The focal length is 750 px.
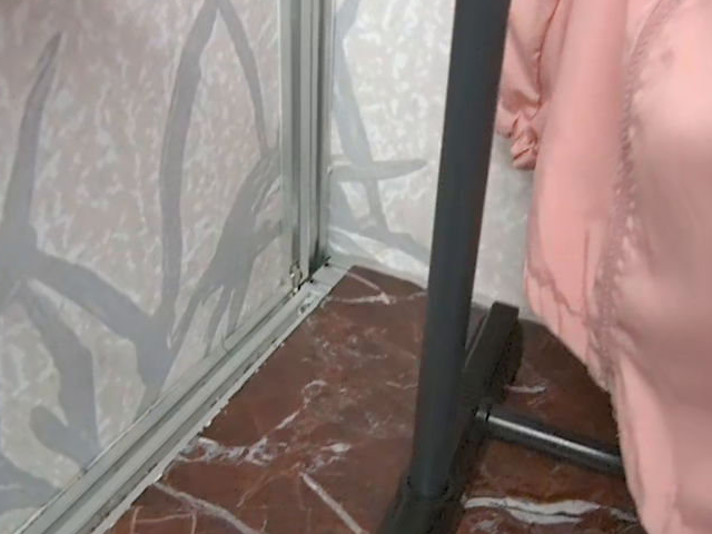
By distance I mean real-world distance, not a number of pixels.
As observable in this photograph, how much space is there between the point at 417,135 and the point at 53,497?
37.4 cm

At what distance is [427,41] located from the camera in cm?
59.7

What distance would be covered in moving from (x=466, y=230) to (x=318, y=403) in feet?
0.76

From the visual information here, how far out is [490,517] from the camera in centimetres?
44.5

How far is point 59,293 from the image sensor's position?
0.48 meters

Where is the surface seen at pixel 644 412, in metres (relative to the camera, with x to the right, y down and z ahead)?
(0.124, 0.058, 0.305)

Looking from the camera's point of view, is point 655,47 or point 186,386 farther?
point 186,386

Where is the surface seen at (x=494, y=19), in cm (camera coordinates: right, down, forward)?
(5.4, -8.7, 28.6)

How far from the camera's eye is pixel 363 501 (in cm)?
45.4

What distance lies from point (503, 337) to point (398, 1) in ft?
0.84

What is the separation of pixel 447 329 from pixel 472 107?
10.3 cm

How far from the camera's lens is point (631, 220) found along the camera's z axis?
294 millimetres

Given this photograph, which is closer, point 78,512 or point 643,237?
point 643,237

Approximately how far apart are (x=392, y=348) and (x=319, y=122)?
0.659 feet

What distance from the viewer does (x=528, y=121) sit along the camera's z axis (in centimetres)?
50.3

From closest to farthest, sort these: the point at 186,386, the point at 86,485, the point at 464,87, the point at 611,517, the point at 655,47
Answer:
the point at 655,47 → the point at 464,87 → the point at 611,517 → the point at 86,485 → the point at 186,386

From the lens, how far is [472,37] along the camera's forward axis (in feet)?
0.95

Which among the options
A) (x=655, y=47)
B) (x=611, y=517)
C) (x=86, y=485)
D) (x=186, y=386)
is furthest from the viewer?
(x=186, y=386)

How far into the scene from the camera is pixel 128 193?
1.672 ft

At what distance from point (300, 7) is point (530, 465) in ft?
1.21

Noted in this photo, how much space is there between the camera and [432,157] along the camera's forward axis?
0.64 meters

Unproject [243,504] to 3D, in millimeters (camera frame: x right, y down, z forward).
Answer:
(-65, 134, 449)
